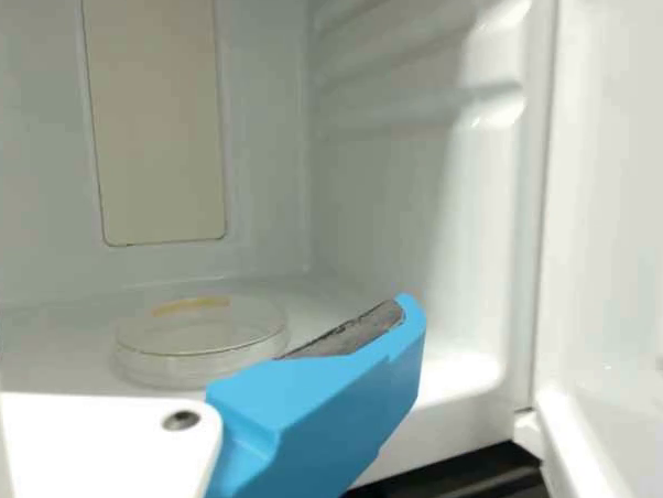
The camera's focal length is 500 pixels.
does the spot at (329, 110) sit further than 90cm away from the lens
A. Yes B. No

B. No

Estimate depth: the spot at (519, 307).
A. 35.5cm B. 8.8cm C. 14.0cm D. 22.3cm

D. 22.3cm

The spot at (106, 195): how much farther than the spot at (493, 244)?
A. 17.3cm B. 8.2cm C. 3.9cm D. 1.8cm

A. 17.3cm

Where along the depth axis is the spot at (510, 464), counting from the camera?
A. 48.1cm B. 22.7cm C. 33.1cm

B. 22.7cm

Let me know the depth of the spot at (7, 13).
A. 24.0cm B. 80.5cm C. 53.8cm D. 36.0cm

D. 36.0cm

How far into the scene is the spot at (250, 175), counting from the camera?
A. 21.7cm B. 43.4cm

B. 43.4cm

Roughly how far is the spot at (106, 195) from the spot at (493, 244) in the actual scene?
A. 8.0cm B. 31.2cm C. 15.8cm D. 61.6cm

B. 31.2cm

